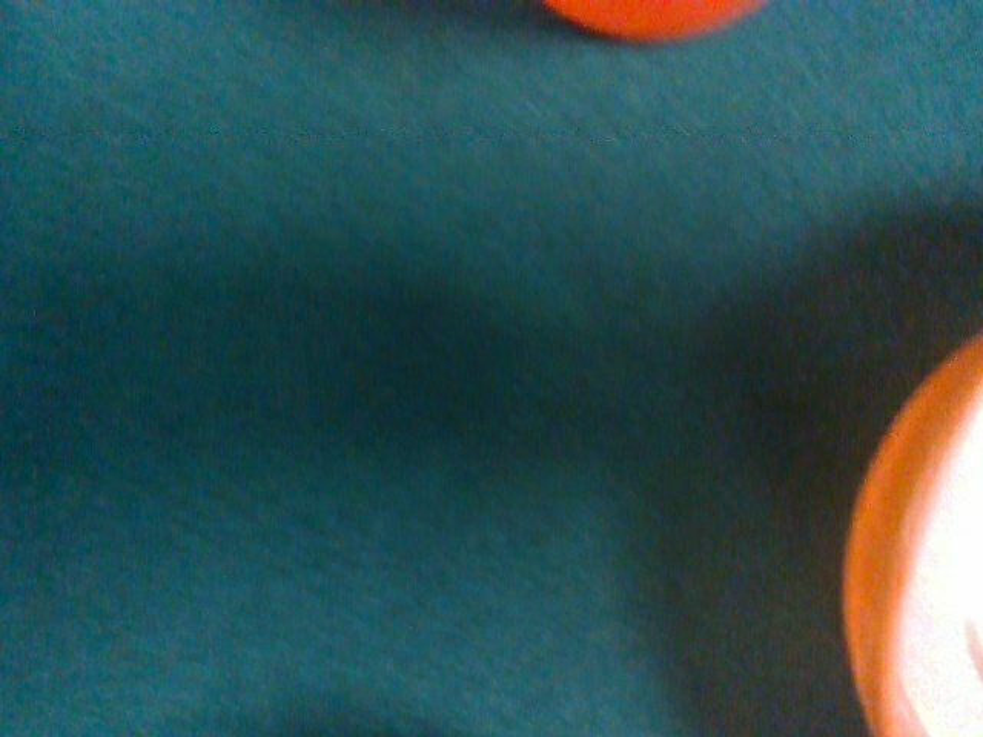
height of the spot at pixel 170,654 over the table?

It's 0.0 cm up.

